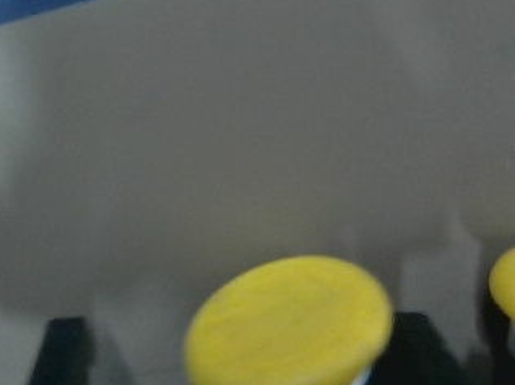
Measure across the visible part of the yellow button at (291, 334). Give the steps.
Physical size ≈ 3.9 cm
Endpoints: (187, 373), (387, 300)
Apparent size = √((387 - 187)² + (373 - 300)²) = 213 px
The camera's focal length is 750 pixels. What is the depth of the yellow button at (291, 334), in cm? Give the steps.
Depth = focal length · physical size / apparent size = 750 · 3.9 / 213 = 13.7 cm
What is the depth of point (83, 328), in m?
0.147
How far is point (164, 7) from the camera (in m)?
0.148
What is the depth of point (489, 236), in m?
0.161
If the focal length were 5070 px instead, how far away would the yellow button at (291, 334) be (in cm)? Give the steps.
Depth = focal length · physical size / apparent size = 5070 · 3.9 / 213 = 92.8 cm
